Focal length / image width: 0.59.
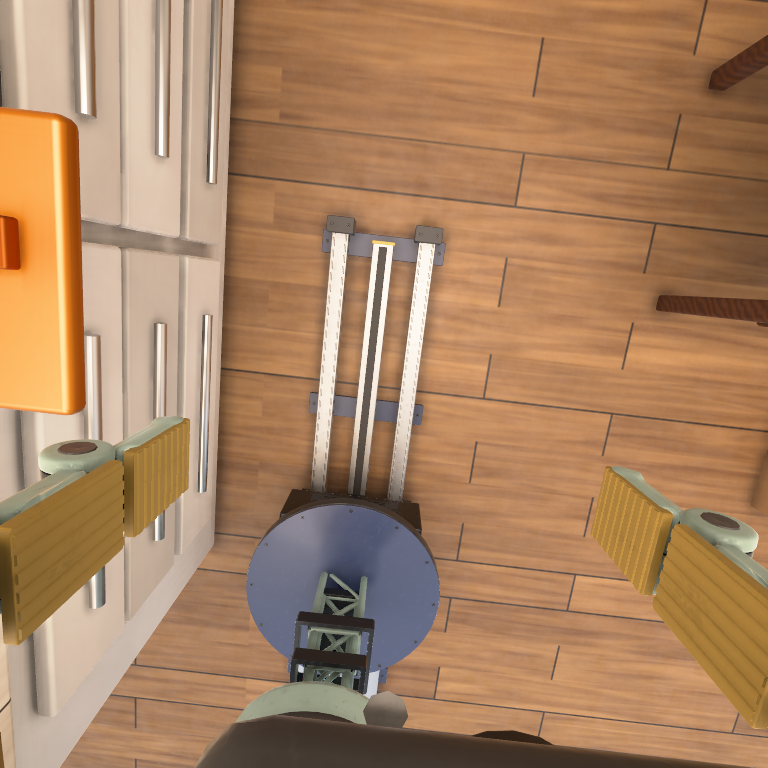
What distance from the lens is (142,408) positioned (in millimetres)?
842

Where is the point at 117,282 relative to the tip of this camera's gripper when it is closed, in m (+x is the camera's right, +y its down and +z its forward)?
(-0.418, -0.198, 0.521)

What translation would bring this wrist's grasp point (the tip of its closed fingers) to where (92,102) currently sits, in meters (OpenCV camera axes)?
(-0.376, -0.399, 0.392)

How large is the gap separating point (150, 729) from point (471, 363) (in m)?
1.659

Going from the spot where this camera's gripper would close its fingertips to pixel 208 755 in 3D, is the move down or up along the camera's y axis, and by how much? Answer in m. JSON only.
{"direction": "up", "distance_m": 0.024}

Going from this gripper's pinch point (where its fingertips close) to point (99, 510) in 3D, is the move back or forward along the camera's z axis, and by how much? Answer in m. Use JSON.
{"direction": "back", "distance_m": 0.061}

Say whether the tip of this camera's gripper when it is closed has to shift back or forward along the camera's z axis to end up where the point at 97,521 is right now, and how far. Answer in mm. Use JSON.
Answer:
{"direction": "back", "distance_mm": 62}

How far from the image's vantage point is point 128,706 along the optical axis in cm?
158.4

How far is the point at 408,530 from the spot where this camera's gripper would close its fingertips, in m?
0.986

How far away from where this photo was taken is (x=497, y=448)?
1356 millimetres

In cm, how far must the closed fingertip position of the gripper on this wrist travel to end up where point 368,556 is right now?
102.6

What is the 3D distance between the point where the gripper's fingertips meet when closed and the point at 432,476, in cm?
120.9

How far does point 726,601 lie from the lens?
12.6 centimetres

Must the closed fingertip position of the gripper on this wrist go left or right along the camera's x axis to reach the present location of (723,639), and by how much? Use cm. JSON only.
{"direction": "right", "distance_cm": 8.7}

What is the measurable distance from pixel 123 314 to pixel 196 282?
27.2cm

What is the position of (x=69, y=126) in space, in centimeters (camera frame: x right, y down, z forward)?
(-24.1, -19.7, 35.6)

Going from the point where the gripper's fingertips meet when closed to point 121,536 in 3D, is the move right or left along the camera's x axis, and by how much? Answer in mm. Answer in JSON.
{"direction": "left", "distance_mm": 92}

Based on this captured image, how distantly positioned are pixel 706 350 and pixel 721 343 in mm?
42

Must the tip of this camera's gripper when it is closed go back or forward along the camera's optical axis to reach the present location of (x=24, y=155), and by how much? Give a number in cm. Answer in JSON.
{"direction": "forward", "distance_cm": 15.1}

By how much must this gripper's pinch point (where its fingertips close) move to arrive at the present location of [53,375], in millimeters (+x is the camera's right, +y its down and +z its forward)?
(-281, -47, 188)
